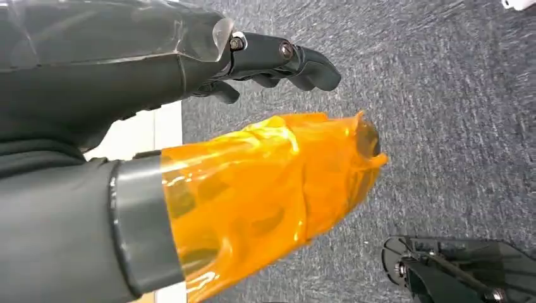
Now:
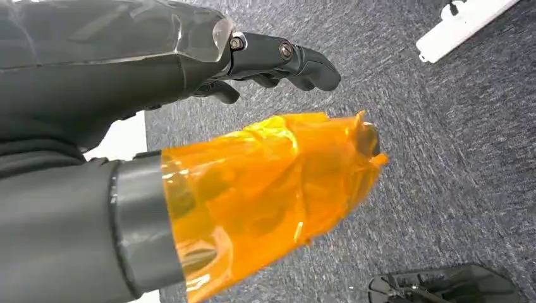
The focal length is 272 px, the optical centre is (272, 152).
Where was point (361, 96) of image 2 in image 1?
[416, 46]
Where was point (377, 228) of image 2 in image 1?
[404, 190]
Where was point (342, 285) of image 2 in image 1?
[358, 238]
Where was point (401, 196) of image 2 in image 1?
[438, 162]
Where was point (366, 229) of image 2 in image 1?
[393, 190]
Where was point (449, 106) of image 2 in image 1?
[524, 68]
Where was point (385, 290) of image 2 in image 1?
[401, 250]
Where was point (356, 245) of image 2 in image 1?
[378, 203]
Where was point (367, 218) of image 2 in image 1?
[396, 179]
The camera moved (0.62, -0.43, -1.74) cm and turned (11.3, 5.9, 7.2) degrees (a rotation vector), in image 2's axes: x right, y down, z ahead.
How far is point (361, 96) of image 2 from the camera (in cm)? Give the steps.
Same point in image 1: (416, 46)
Lens distortion: small
With the camera's turn undone = (416, 46) rotated by (-11.3, -5.9, -7.2) degrees = (365, 94)
Shift in x = 365 − 361 = 4 px, too small to triangulate
Depth by eye ≈ 61.1 cm
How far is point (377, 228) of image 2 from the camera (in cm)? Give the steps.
Same point in image 1: (404, 190)
Lens distortion: small
With the camera's turn undone = (404, 190) rotated by (-11.3, -5.9, -7.2) degrees = (383, 228)
Shift in x = 383 − 377 = 6 px, too small to triangulate
Depth by eye ≈ 55.7 cm
